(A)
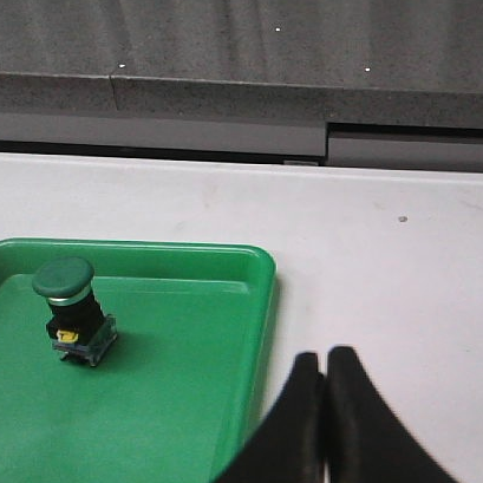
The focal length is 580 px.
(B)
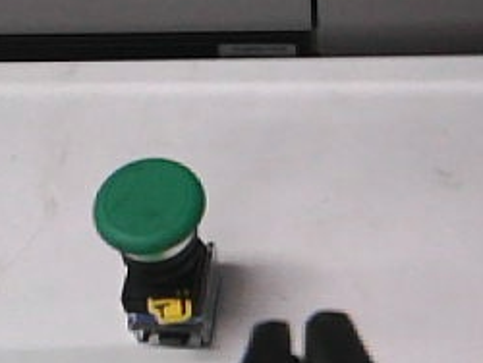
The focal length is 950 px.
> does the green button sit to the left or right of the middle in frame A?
left
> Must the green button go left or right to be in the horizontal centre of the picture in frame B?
right
